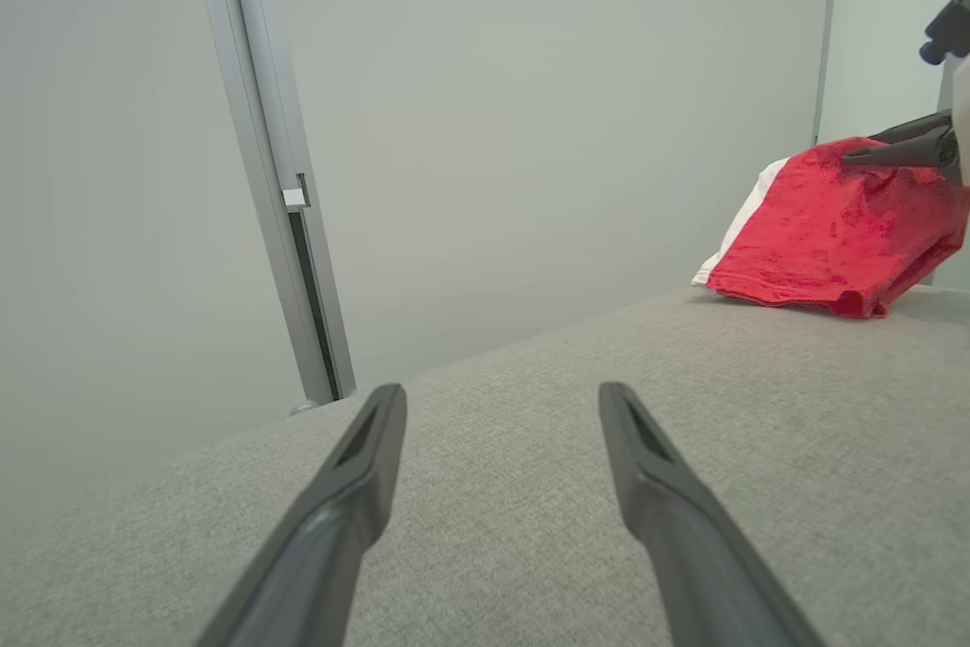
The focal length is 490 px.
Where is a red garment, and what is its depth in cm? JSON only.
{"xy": [855, 228], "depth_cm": 40.0}
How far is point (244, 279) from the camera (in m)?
0.527
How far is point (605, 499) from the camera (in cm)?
19.6
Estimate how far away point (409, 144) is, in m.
0.571
